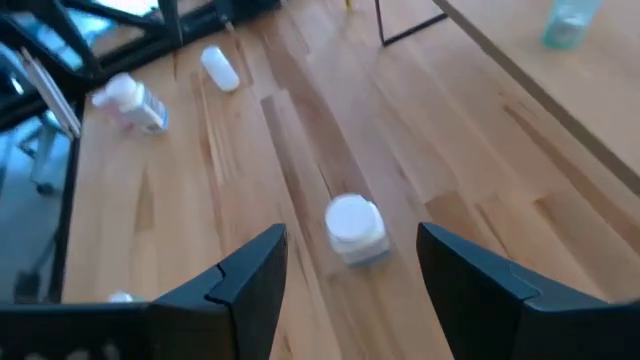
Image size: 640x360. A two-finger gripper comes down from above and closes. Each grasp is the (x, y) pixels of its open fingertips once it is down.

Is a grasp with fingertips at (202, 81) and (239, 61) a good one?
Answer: Yes

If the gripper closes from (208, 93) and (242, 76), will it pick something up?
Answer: No

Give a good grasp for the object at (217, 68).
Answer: [[205, 80], [235, 61]]

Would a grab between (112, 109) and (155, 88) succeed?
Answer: Yes

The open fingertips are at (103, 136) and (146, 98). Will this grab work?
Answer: No

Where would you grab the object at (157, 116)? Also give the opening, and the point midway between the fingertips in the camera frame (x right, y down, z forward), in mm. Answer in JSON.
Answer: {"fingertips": [[115, 116], [152, 83]], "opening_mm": 70, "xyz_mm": [-278, -117, 463]}

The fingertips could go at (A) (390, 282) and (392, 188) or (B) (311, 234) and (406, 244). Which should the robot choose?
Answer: B

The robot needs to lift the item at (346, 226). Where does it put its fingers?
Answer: [[322, 249], [393, 215]]

